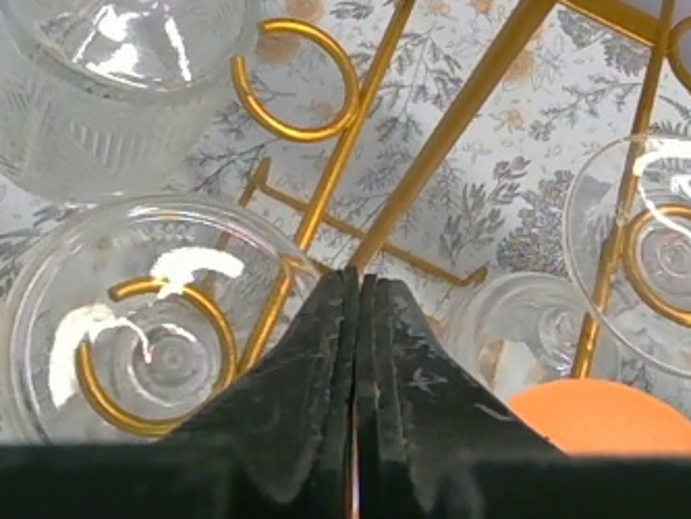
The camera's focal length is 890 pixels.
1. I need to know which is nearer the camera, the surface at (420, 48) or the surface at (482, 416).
The closer one is the surface at (482, 416).
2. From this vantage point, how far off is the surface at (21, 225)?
Close to 54.6 cm.
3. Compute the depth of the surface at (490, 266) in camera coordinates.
60.1 cm from the camera.
